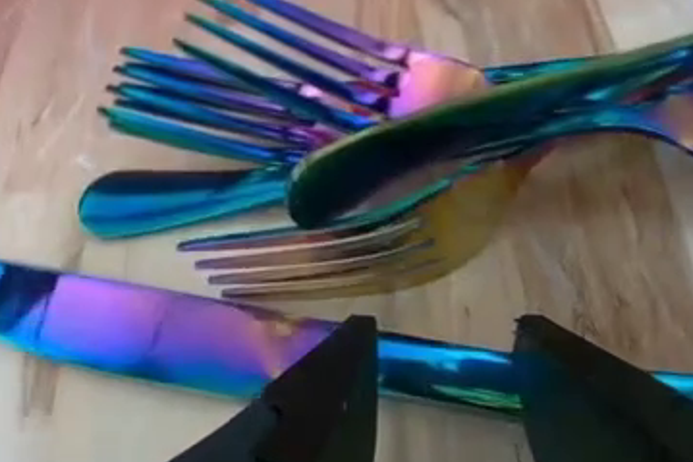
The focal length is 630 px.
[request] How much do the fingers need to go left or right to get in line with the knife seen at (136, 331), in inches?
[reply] Left by 2.5 in.
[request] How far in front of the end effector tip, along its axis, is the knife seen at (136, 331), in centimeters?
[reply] 1.7 cm.
